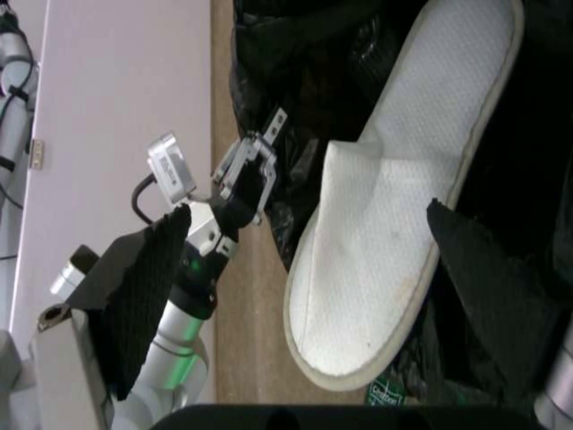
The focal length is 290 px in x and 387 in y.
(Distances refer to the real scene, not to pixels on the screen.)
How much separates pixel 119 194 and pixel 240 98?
0.53 metres

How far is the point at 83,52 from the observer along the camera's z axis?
2.135ft

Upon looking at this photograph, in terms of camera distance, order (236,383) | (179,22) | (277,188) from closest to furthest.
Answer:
(277,188) → (236,383) → (179,22)

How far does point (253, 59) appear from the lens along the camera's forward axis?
0.24 m

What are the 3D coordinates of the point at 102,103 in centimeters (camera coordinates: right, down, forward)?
(-42.5, -19.3, 66.3)

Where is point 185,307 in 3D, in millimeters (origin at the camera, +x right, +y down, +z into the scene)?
(-87, 59, 247)

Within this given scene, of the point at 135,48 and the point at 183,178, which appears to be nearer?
the point at 183,178

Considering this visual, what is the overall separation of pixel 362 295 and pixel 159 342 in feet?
0.55

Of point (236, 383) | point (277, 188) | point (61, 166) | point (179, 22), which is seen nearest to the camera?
point (277, 188)

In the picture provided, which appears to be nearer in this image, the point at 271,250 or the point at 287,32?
the point at 287,32

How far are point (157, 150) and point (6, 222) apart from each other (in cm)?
87.4

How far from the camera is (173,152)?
0.806 ft

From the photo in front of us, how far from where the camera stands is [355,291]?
210 mm

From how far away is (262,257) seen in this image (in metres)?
0.70

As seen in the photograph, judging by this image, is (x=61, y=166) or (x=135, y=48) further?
(x=135, y=48)

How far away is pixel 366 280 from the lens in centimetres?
20.7

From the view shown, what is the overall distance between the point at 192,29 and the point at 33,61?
0.45 metres

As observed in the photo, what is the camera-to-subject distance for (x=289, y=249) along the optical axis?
27.8cm

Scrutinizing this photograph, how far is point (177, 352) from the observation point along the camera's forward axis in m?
0.25

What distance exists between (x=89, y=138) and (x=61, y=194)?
112 mm

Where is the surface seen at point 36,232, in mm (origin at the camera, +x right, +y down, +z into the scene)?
(-469, 25, 540)

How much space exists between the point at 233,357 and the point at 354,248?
0.60 metres

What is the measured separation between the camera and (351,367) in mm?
206
